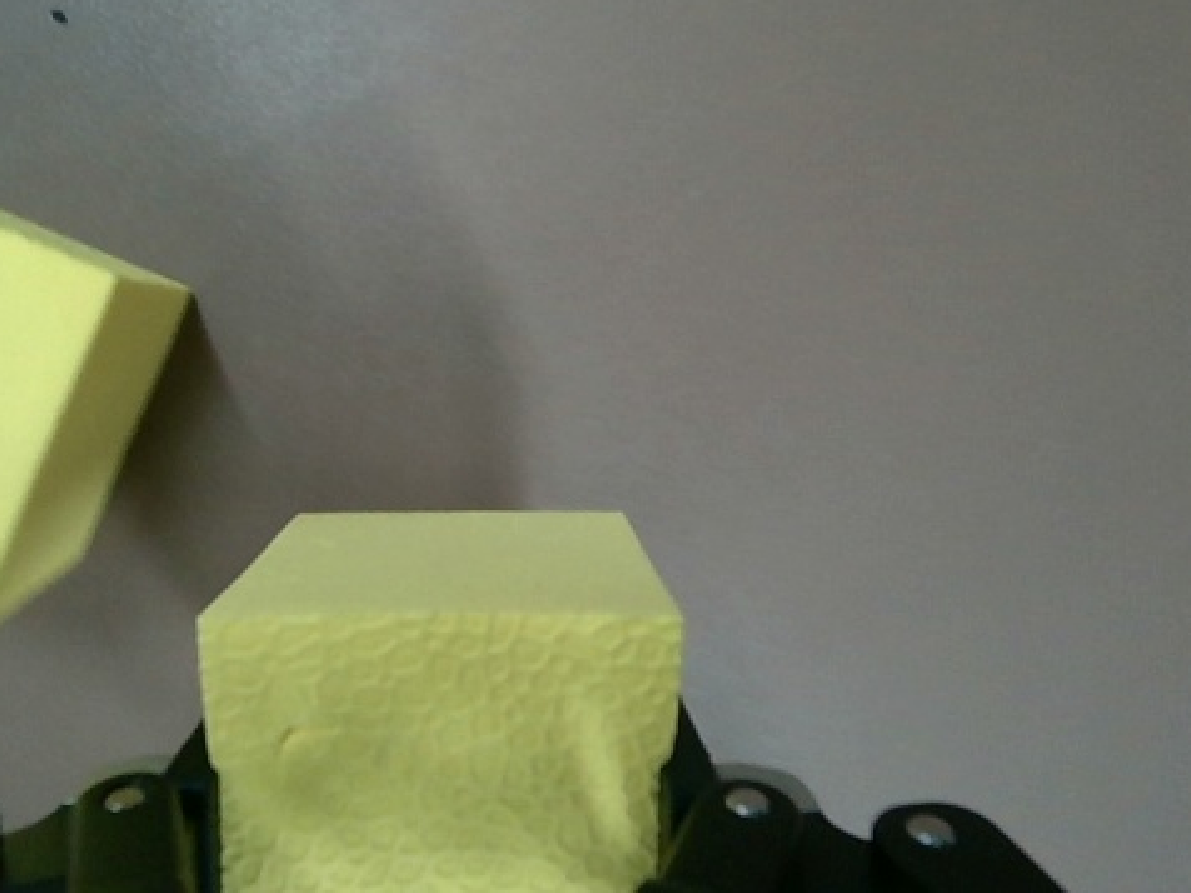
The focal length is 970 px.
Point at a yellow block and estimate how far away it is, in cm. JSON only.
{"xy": [439, 689], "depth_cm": 11.9}
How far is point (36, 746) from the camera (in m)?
0.209
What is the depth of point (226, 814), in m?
0.119
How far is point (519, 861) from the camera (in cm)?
12.2
